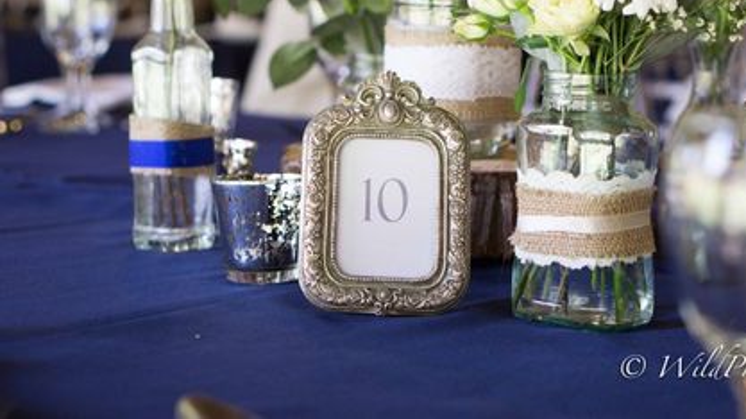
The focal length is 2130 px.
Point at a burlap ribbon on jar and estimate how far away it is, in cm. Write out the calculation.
Location: (584, 226)
Edges: (516, 228), (650, 226)
Apparent size = √((650 - 516)² + (228 - 226)²) = 134 px
Real size ≈ 7.7 cm
Depth = focal length · real size / apparent size = 2130 · 7.7 / 134 = 122.4 cm
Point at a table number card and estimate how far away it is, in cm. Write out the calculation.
Location: (385, 205)
Edges: (383, 314), (387, 72)
Apparent size = √((387 - 383)² + (314 - 72)²) = 242 px
Real size ≈ 14.1 cm
Depth = focal length · real size / apparent size = 2130 · 14.1 / 242 = 124.1 cm
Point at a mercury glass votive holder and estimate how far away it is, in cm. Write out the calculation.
Location: (260, 226)
Edges: (256, 174), (262, 282)
Apparent size = √((262 - 256)² + (282 - 174)²) = 108 px
Real size ≈ 6.5 cm
Depth = focal length · real size / apparent size = 2130 · 6.5 / 108 = 128.2 cm
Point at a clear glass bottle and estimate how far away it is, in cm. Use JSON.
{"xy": [172, 106], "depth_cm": 141.5}
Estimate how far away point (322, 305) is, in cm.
123.0
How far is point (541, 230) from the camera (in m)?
1.230
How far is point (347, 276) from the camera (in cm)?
123.6
